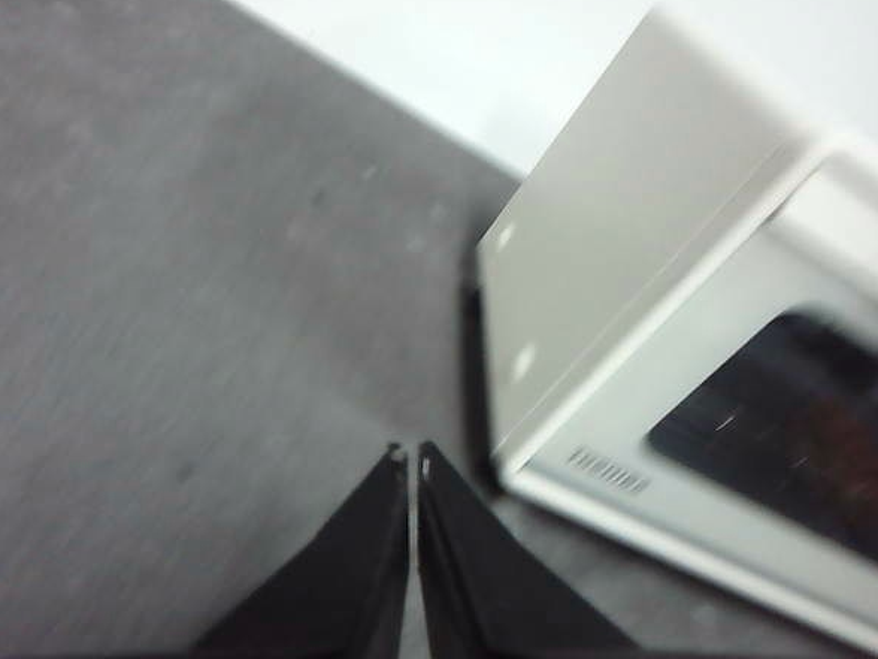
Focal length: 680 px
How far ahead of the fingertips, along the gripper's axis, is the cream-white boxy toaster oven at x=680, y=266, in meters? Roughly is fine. 0.13m.
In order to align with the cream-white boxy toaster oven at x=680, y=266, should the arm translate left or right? Right.
